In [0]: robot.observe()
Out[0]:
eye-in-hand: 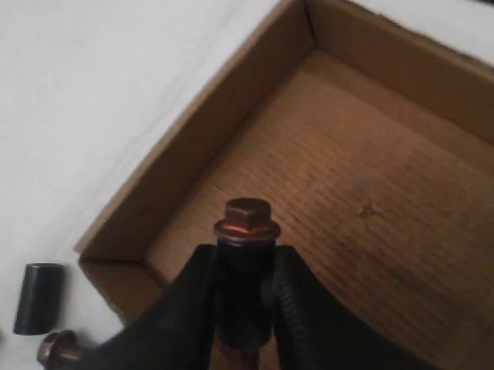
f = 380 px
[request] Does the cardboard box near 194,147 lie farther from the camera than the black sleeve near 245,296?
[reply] yes
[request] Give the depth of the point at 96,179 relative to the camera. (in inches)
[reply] approx. 8.5 inches
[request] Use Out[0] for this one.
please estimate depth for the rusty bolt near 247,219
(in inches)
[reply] approx. 4.0 inches
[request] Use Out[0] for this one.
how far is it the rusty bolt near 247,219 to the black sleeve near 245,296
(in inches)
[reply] approx. 0.8 inches
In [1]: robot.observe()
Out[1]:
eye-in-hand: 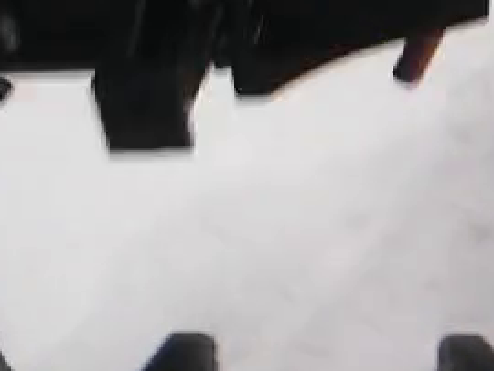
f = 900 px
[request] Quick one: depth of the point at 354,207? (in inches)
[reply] approx. 19.7 inches
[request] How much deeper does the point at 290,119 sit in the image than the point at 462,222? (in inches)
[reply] approx. 3.9 inches
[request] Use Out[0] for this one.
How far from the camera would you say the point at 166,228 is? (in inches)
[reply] approx. 7.6 inches
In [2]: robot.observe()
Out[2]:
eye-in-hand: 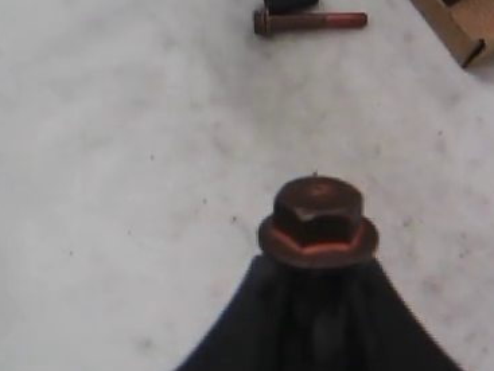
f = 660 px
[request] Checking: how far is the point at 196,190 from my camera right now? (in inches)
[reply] approx. 15.8 inches
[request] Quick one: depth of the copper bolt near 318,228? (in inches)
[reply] approx. 4.1 inches
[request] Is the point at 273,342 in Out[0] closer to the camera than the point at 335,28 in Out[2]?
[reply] yes
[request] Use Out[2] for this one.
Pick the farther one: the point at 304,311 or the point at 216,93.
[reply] the point at 216,93
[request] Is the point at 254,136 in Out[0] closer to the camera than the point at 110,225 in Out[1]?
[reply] yes
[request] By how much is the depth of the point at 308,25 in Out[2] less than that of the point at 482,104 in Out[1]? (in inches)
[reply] 2.8 inches
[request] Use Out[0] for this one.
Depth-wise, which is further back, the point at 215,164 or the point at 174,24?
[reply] the point at 174,24
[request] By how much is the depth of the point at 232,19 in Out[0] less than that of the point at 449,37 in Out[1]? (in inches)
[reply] 11.6 inches
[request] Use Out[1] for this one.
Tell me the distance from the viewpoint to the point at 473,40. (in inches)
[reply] approx. 19.9 inches
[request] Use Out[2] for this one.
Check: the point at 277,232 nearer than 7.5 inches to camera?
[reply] yes
